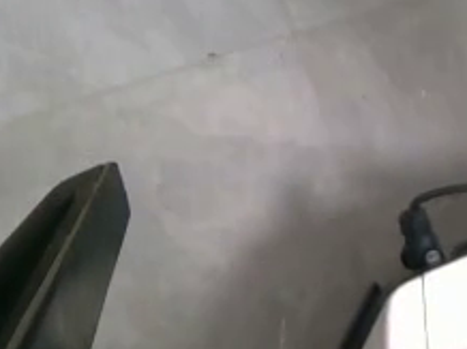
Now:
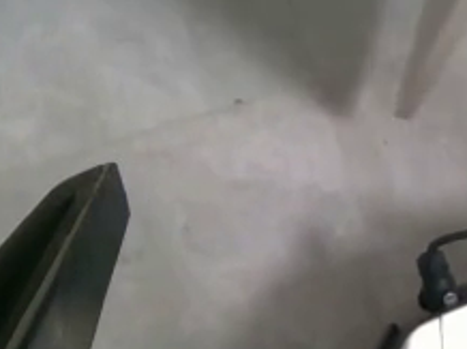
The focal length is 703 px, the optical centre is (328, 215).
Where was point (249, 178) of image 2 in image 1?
[226, 135]
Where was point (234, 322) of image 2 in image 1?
[214, 282]
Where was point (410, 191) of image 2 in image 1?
[391, 146]
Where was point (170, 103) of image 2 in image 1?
[141, 58]
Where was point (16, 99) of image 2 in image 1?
out of view
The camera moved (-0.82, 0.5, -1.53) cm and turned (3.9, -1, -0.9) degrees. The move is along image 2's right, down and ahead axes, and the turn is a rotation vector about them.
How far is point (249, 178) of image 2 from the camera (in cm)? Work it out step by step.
In image 1: (226, 135)
Lens distortion: small
With the camera's turn undone = (226, 135) rotated by (-3.9, 1, 0.9) degrees = (240, 182)
Disparity in x = 240 − 249 = -9 px, too small to triangulate
Depth by eye ≈ 74.2 cm
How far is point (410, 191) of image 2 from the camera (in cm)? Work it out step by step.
In image 1: (391, 146)
Lens distortion: small
With the camera's turn undone = (391, 146) rotated by (-3.9, 1, 0.9) degrees = (404, 195)
Disparity in x = 404 − 410 = -6 px, too small to triangulate
Depth by eye ≈ 75.8 cm
